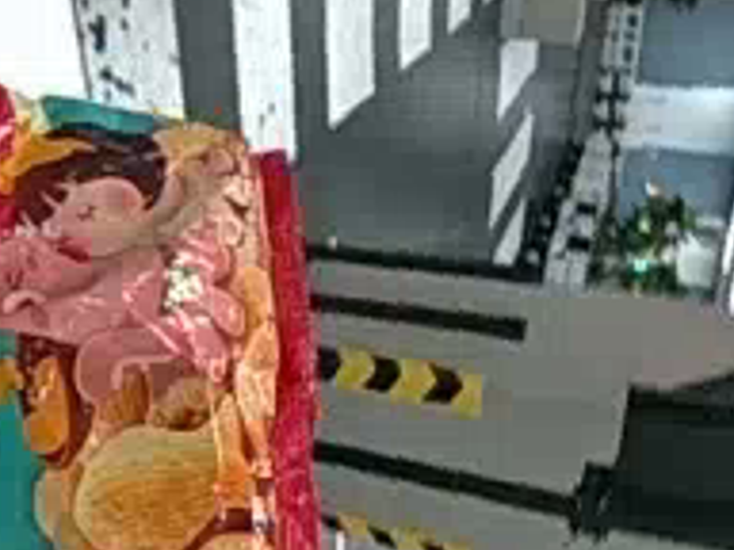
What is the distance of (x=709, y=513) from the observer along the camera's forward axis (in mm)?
1613

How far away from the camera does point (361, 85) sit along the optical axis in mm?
3565

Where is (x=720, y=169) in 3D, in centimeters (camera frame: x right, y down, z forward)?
(547.1, -163.1, 1427.9)

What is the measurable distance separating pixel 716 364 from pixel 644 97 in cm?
1250.9

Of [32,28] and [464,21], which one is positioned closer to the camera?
[32,28]

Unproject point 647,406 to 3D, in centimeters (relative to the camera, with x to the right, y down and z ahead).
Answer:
(52.1, 25.4, 166.5)

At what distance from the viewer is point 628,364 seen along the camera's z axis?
2.675 m

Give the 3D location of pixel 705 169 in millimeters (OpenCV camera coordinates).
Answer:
(5257, -1640, 14316)

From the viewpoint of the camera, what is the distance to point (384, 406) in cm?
266.3

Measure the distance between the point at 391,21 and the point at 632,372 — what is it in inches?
77.77

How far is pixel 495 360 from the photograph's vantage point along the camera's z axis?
2689 millimetres

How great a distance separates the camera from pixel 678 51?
45.886ft

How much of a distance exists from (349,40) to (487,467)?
5.720 feet

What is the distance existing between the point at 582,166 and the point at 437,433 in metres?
10.187

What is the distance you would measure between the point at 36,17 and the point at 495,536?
2462mm

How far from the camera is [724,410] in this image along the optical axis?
162.7cm

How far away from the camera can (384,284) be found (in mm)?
3309

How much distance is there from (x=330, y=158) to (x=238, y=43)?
925mm

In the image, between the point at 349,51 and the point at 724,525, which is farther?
the point at 349,51

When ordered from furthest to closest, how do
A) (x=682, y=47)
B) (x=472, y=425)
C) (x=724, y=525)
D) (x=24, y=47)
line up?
(x=682, y=47), (x=472, y=425), (x=724, y=525), (x=24, y=47)

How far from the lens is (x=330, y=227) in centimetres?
344.8

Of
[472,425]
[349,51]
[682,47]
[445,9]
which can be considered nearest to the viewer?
[472,425]

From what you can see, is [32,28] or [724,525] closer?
[32,28]
